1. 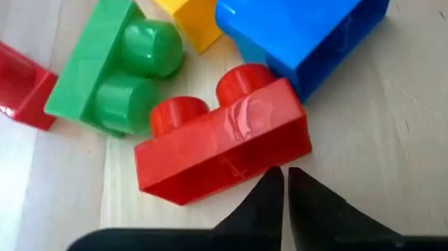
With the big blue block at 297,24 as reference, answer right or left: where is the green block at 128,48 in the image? left
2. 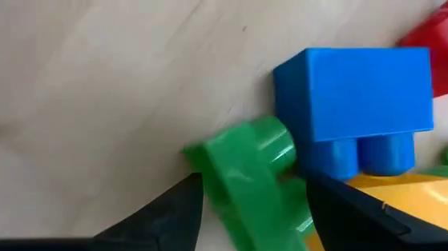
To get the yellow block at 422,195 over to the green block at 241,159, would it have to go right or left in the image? left
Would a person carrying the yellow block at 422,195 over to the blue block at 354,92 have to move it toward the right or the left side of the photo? left
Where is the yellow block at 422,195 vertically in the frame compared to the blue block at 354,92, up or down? down
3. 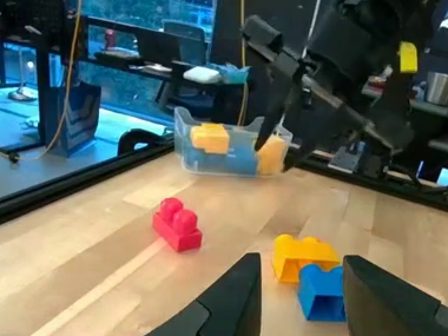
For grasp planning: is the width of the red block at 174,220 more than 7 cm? no
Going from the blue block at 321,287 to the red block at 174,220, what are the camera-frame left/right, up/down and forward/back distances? 15.3 cm left, 6.2 cm up and 6.4 cm forward
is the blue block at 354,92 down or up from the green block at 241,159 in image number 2 up
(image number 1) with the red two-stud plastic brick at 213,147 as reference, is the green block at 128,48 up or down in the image up
